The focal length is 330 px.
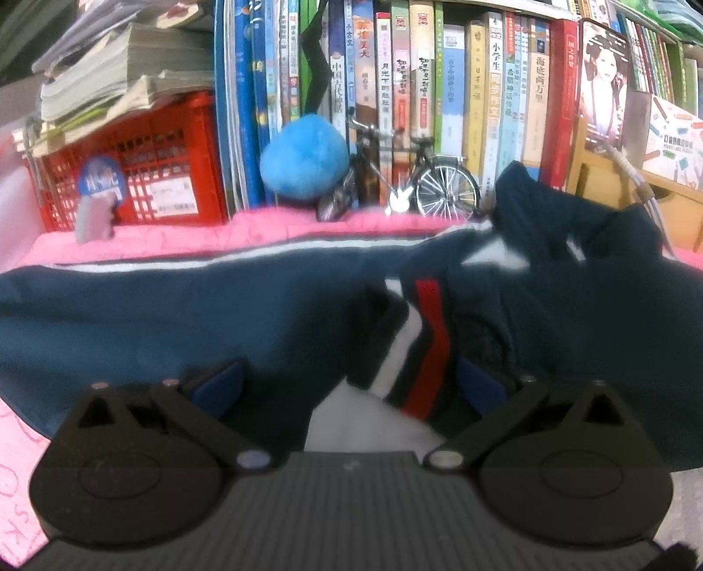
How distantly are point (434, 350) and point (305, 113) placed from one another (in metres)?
0.240

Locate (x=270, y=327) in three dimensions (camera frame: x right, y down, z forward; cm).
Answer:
(-4.4, 2.4, 17.3)

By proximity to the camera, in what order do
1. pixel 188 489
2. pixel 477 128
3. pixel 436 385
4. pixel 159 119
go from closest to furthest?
pixel 188 489
pixel 436 385
pixel 159 119
pixel 477 128

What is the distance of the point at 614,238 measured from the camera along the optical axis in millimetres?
223

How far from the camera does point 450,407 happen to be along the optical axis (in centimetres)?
12.7

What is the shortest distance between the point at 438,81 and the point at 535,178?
14.6 cm

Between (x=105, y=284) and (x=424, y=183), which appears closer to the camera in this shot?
(x=105, y=284)

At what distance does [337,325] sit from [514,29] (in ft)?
1.074

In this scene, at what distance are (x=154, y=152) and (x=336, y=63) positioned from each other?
207mm

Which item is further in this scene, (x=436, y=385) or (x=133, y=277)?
(x=133, y=277)

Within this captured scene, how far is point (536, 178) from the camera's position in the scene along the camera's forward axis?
0.303 meters

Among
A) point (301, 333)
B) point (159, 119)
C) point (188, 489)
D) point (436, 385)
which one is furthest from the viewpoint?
point (159, 119)

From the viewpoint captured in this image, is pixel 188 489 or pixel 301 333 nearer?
pixel 188 489

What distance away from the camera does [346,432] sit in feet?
0.418

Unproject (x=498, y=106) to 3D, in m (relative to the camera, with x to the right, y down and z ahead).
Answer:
(0.152, -0.183, 0.279)

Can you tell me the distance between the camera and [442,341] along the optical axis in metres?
0.139

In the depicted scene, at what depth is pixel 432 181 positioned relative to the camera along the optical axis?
0.298m

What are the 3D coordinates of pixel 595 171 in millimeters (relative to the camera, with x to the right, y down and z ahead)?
(253, -117, 256)

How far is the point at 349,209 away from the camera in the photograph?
1.020ft

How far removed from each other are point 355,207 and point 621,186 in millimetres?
291

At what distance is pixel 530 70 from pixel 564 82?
0.038 m

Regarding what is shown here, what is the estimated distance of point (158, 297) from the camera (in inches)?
8.19

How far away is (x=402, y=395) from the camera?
0.444 feet
